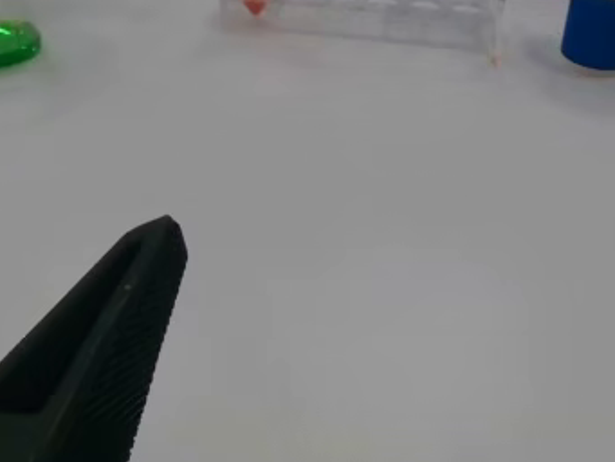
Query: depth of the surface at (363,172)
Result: The z-distance from the camera to the surface at (363,172) is 37.3 cm.
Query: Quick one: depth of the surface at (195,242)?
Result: In this image, the depth of the surface at (195,242) is roughly 32.3 cm.
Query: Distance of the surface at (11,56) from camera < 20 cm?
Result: No.
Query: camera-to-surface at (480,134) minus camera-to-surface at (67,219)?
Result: The range offset of the surface at (480,134) beyond the surface at (67,219) is 7.5 cm.
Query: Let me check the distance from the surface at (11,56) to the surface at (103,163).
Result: Straight-line distance, the surface at (11,56) to the surface at (103,163): 15.2 cm.
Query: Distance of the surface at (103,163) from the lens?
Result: The surface at (103,163) is at a depth of 37.6 cm.
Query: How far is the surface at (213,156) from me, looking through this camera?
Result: Looking through the camera, the surface at (213,156) is about 38.4 cm away.
